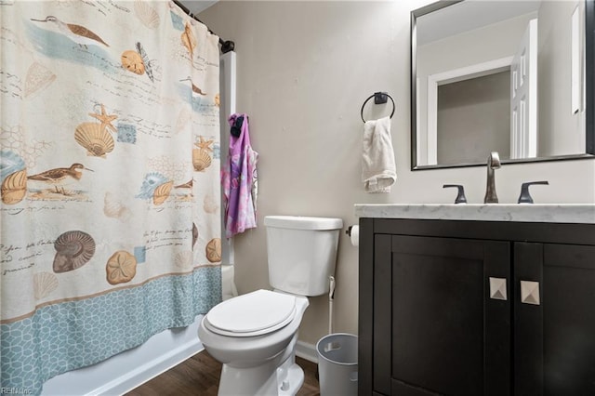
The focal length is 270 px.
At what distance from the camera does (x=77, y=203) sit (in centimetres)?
114

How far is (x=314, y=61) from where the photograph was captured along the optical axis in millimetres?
1581

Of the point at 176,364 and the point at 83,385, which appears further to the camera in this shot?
the point at 176,364

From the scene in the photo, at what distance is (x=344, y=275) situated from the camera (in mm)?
1464

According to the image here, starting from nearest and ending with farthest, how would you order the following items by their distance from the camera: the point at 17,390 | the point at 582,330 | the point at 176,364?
1. the point at 582,330
2. the point at 17,390
3. the point at 176,364

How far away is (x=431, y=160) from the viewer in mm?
1248

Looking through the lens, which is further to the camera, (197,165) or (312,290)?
(197,165)

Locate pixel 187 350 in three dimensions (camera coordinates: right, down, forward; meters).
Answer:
(-0.64, 0.89, 1.59)

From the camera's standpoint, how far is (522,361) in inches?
27.5

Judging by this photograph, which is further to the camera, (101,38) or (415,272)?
(101,38)

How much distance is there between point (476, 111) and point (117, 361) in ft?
6.50

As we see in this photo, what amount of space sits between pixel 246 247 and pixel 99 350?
35.9 inches

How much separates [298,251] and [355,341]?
1.67ft

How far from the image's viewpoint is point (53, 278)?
42.4 inches

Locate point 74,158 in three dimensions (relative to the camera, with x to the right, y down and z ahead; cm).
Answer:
(-92, -16, 112)

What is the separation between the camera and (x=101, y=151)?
1.20 m

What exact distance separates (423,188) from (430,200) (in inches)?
2.5

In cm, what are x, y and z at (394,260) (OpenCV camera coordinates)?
(31, 20, 87)

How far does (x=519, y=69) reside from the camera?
1.10 meters

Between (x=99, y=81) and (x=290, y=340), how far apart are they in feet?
4.46

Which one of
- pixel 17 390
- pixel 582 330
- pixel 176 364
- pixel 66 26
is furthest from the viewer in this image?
pixel 176 364

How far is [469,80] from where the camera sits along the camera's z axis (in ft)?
3.92

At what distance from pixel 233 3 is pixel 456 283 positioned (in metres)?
2.19
